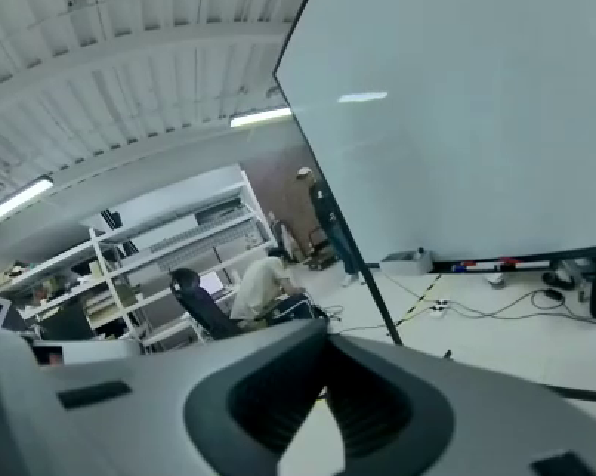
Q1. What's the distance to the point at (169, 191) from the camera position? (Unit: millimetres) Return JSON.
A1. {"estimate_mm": 4664}

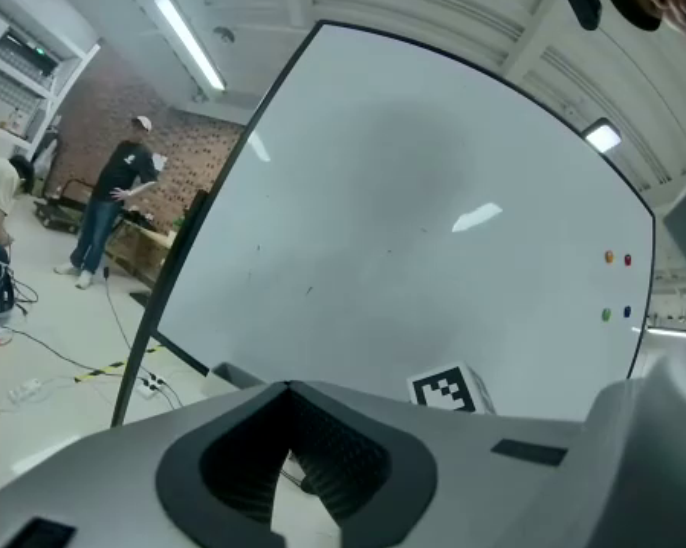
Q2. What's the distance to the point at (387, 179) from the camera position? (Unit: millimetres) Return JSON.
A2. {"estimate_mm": 412}

